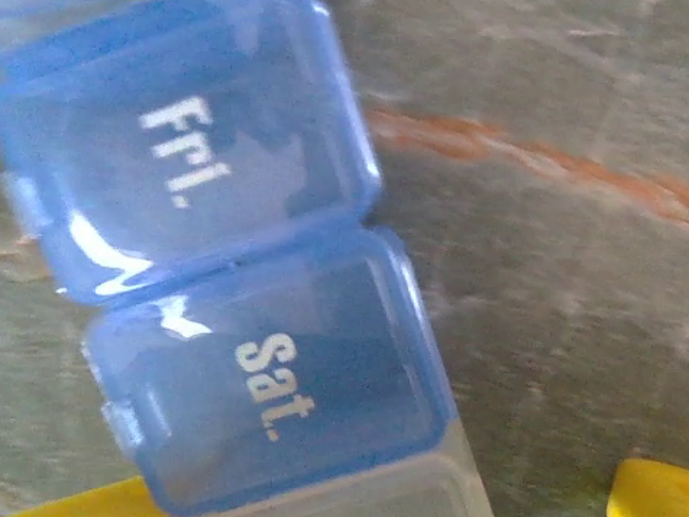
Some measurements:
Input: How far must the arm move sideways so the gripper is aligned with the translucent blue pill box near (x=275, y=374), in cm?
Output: Just about 1.9 cm left.
